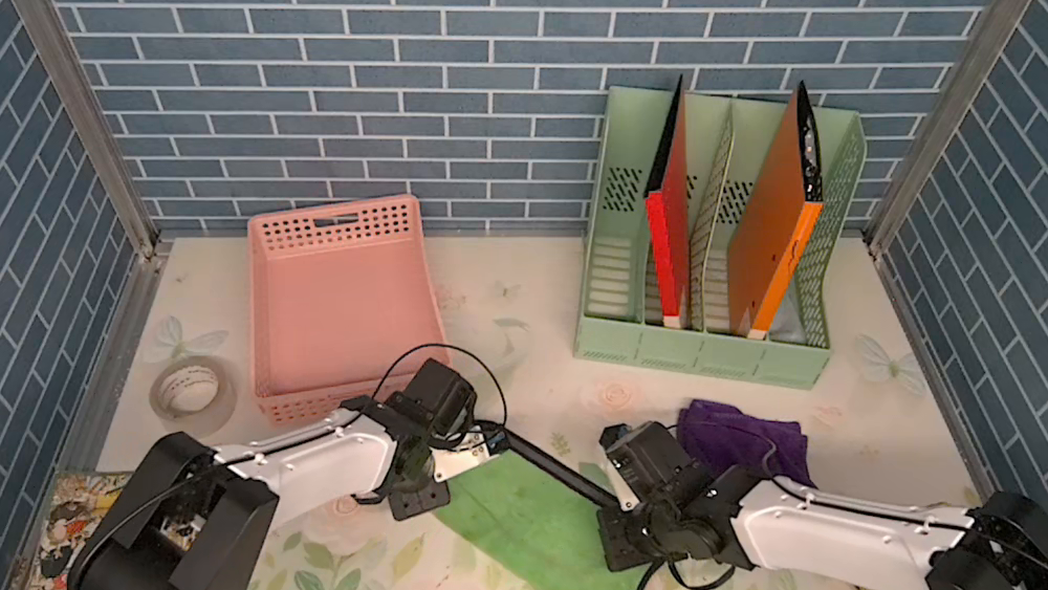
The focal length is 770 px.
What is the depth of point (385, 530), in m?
0.931
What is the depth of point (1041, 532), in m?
0.480
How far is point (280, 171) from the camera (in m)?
1.177
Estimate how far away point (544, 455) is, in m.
0.984
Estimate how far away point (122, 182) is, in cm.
115.8
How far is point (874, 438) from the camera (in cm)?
100.1
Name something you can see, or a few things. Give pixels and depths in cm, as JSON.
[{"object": "red folder", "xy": [669, 179], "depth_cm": 87.4}, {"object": "green plastic file organiser", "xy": [722, 222], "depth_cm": 117.9}, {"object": "orange folder", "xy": [777, 231], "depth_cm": 86.4}]
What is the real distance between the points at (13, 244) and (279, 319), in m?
0.344
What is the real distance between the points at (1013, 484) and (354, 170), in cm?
98.6
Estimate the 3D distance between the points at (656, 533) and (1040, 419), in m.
0.531
